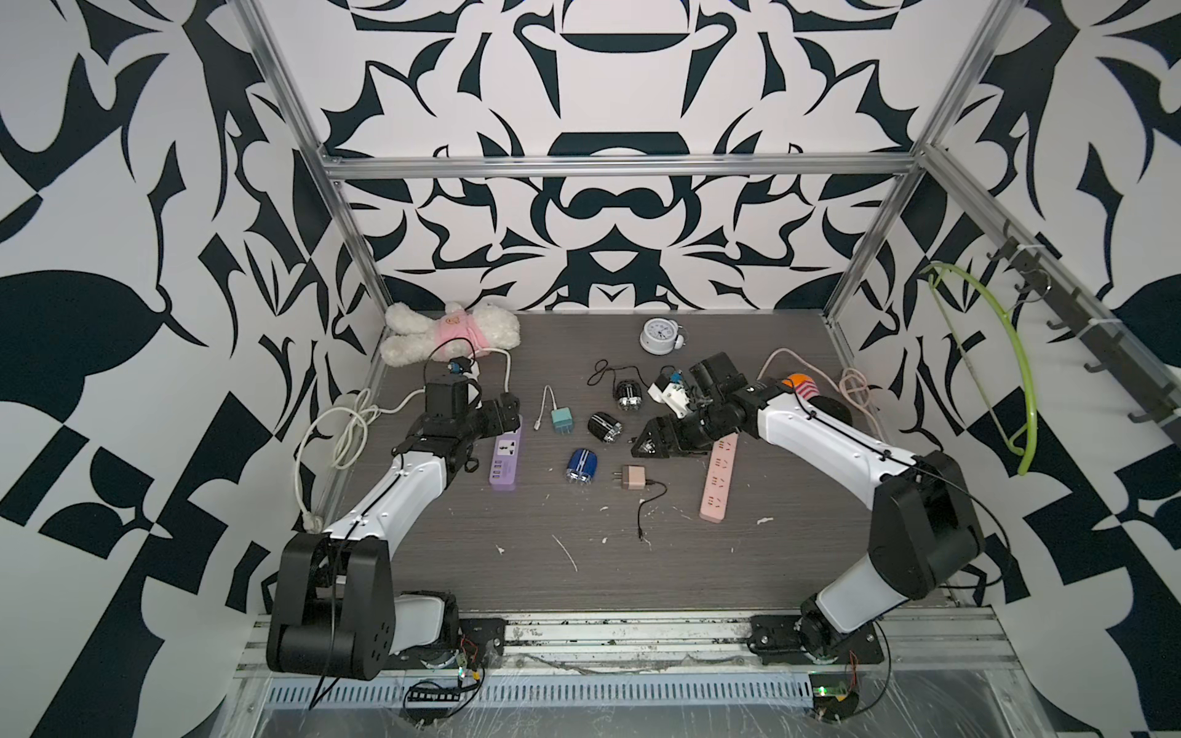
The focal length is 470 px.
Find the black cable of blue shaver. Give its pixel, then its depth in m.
(649, 481), 0.921 m
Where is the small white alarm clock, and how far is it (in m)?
(659, 336), 1.124 m
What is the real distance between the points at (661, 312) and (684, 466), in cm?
46.5
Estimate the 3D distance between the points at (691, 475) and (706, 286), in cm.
51.9
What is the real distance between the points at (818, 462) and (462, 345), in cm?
74.7
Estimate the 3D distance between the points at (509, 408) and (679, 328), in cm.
53.4
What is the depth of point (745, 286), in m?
1.212
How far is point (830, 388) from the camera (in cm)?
102.3
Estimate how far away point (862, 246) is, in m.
1.098
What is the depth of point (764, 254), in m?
1.140
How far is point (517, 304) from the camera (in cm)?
126.1
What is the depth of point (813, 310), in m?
1.270
